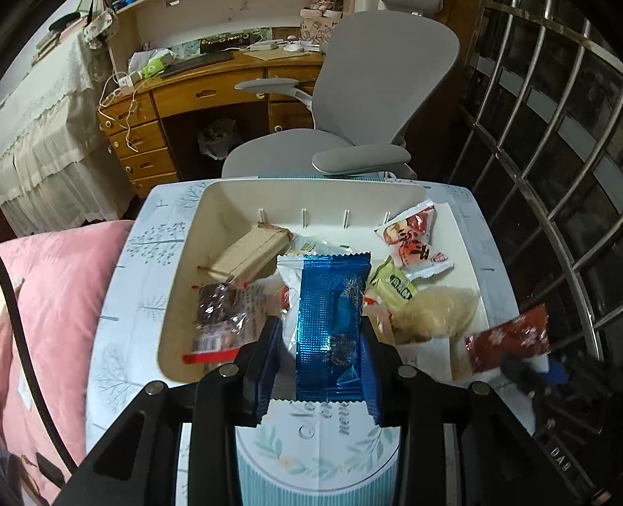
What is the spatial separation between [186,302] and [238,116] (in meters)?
1.43

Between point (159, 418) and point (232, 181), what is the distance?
299 mm

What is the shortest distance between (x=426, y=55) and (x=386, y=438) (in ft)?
2.40

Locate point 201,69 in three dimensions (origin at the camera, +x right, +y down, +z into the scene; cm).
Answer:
(-43.7, -72.8, 73.5)

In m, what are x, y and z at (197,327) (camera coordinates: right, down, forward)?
(-0.120, 0.077, 0.237)

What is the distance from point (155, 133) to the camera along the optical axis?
35.59 inches

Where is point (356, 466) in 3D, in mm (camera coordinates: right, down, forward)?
(49, 233, 199)

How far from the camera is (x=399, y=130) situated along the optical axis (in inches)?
21.51

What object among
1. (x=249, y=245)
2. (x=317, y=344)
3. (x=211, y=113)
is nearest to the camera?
(x=317, y=344)

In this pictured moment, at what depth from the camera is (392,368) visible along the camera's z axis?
7.7cm

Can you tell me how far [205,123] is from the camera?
130.3cm

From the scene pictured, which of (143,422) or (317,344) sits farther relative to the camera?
(317,344)

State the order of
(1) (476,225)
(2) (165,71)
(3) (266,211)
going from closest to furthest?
(3) (266,211)
(1) (476,225)
(2) (165,71)

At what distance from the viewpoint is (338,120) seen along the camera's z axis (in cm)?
73.1

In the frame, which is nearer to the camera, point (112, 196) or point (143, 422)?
point (143, 422)

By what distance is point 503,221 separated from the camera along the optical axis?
484 millimetres

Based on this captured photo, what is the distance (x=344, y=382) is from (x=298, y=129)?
945mm

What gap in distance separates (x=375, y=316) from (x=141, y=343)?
0.30 meters

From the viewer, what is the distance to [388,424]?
0.06 m

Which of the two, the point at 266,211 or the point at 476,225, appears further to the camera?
the point at 476,225

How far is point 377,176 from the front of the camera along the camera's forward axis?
1.534ft

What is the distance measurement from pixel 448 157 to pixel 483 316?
0.68m

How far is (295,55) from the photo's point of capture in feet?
2.58
